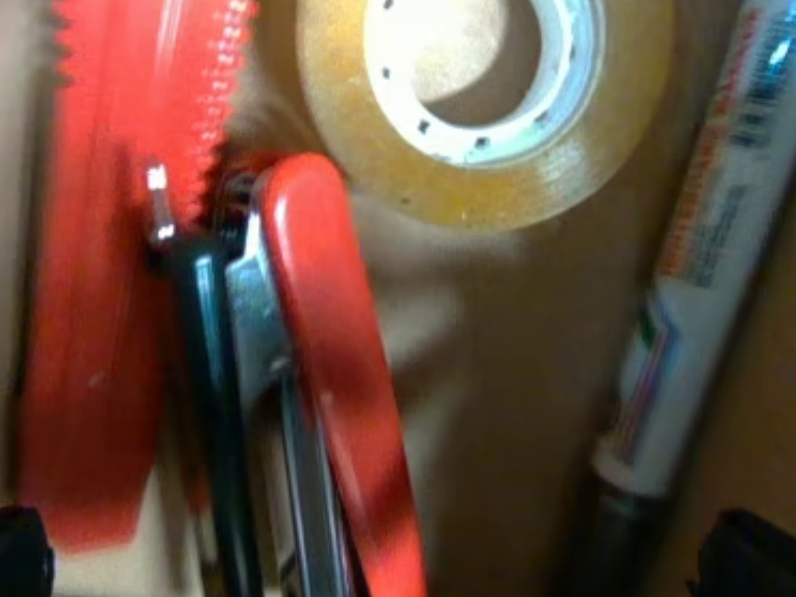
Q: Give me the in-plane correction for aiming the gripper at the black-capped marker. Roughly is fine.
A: Right 6 cm and up 3 cm.
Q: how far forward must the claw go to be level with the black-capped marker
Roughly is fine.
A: 4 cm.
